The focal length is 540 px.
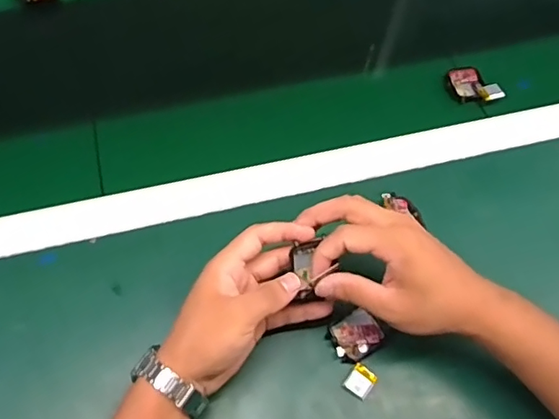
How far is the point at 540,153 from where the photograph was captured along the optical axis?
0.54 meters

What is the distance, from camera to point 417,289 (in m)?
0.38

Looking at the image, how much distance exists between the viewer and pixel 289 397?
43.3cm

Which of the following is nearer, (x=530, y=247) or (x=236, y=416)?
(x=236, y=416)

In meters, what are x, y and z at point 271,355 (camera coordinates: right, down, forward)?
(-0.007, 0.120, 0.449)

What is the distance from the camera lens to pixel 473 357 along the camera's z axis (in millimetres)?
448

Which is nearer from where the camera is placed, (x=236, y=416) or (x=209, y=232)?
(x=236, y=416)

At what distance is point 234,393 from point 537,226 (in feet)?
1.03

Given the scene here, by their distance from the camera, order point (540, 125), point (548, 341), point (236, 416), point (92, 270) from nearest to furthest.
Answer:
point (548, 341) < point (236, 416) < point (92, 270) < point (540, 125)

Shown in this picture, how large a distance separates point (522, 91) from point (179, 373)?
46.2cm

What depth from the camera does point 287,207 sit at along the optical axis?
516mm

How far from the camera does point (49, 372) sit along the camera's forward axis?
424 mm

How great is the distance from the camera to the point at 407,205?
1.645ft

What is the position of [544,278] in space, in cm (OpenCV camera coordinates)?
(23.9, 6.2, 50.6)

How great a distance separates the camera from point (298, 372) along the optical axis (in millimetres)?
442

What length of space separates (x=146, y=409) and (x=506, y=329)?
25.1 centimetres

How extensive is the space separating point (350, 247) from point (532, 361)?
14.6 centimetres

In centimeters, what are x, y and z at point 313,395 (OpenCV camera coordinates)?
(2.6, 14.6, 43.3)

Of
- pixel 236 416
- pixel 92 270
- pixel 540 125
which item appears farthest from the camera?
pixel 540 125

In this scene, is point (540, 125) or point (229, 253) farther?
point (540, 125)

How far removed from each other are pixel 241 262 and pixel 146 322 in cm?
11.6

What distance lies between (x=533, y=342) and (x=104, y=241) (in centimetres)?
35.3

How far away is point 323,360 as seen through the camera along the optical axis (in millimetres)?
445
